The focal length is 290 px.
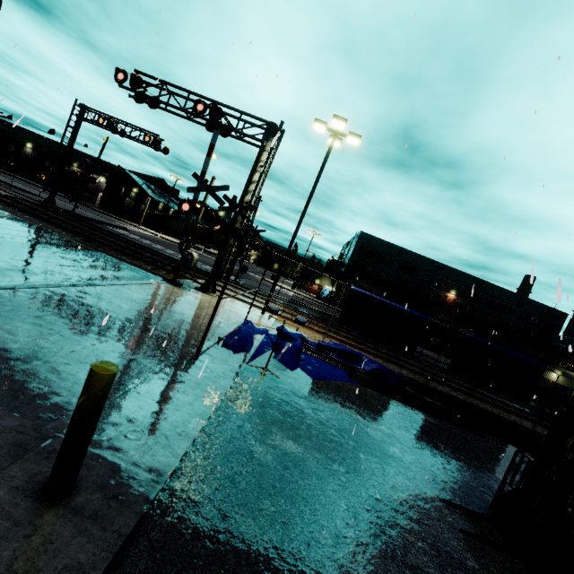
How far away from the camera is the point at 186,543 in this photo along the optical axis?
2.66m

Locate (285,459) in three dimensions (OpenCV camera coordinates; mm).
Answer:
(-21, 2655, 4414)

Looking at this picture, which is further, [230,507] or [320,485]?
[320,485]

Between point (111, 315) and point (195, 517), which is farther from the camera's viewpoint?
point (111, 315)

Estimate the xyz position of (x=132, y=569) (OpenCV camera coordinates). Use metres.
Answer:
(-1.24, 2.27, 2.30)

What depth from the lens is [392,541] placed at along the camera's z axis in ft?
12.1

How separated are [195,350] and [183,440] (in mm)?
3185

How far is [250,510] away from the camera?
328 centimetres

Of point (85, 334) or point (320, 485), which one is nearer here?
point (320, 485)

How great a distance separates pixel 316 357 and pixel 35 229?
1487 cm

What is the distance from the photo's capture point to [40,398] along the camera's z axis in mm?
3447

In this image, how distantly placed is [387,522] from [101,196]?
58.6 meters

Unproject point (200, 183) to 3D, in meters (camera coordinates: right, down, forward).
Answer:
(-3.87, -4.63, 12.82)

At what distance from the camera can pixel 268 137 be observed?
13867 mm

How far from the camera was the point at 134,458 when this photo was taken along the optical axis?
316 cm

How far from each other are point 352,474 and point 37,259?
11.2 metres

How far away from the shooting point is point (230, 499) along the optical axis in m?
3.32

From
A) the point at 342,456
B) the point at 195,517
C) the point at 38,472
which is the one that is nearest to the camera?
the point at 38,472

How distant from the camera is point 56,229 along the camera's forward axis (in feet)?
52.0

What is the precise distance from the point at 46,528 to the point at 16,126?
233ft

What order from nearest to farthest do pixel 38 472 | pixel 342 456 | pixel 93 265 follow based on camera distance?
pixel 38 472, pixel 342 456, pixel 93 265

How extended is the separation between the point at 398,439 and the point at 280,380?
10.3 feet

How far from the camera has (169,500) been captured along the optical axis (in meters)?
3.01
